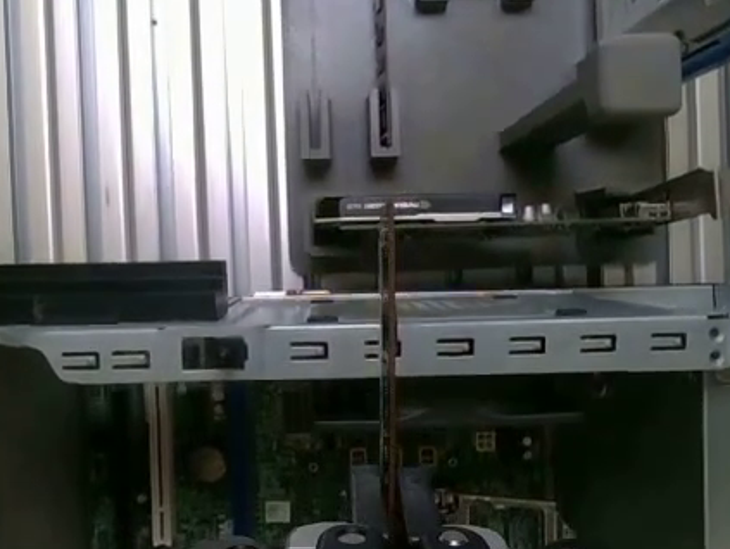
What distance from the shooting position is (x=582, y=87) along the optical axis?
25.6 centimetres

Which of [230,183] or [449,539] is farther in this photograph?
[230,183]

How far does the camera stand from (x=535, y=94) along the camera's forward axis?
1.228 feet

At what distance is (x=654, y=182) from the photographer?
380 millimetres

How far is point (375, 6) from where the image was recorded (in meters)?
0.366

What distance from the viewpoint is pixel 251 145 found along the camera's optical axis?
0.372 m

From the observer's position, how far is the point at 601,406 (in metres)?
0.314

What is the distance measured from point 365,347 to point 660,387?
0.124 m

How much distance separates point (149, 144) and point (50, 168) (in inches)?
2.18

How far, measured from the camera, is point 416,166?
37.0cm

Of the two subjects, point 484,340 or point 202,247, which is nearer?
point 484,340

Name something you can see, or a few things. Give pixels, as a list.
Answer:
- ram (389, 323)

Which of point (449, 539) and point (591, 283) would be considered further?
point (591, 283)

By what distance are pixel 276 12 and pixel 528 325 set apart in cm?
24.7

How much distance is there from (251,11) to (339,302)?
18.0 centimetres

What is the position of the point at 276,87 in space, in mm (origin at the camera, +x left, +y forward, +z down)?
(48, 372, -102)

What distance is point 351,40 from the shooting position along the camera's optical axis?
0.367 meters

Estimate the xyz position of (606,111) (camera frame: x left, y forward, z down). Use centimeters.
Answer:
(-8.4, 24.1, -5.7)
